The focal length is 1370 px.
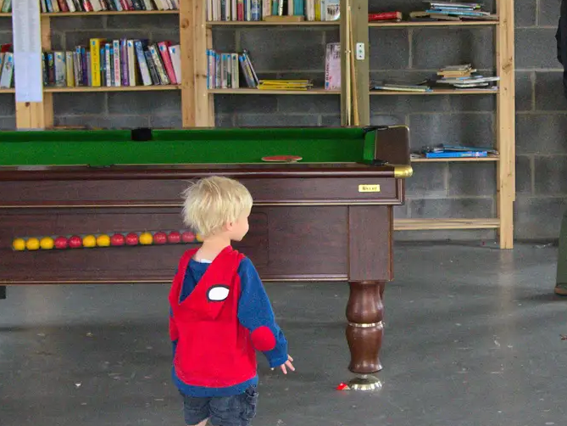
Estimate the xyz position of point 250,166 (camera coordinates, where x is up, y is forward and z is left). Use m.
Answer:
(0.16, 4.79, 0.11)

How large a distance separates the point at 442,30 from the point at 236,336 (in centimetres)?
376

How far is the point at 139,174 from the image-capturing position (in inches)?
186

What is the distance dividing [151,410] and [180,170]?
0.84 meters

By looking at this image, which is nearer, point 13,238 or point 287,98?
point 13,238

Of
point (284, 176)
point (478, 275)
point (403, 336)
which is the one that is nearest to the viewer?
point (284, 176)

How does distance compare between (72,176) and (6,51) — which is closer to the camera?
(72,176)

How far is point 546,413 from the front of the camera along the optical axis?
464cm

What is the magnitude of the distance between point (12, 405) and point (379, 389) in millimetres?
1292

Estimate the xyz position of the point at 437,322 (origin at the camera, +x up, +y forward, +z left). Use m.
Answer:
(-0.47, 5.82, -0.66)

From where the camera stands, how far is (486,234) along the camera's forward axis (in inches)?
294

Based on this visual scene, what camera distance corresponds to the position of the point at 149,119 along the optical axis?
7.61 meters

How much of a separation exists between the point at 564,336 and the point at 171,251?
175 centimetres

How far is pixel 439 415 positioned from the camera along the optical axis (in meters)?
4.67

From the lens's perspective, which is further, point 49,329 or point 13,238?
point 49,329

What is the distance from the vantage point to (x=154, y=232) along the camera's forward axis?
4.78 m

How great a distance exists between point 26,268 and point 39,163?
0.68 meters

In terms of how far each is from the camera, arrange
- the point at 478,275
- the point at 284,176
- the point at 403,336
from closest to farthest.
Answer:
the point at 284,176, the point at 403,336, the point at 478,275

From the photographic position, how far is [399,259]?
7.05m

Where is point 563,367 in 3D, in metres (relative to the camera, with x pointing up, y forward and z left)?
(-0.59, 5.13, -1.06)

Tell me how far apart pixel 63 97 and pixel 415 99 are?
1936 millimetres

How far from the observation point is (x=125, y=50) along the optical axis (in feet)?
24.1

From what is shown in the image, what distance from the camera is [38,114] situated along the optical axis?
7417mm
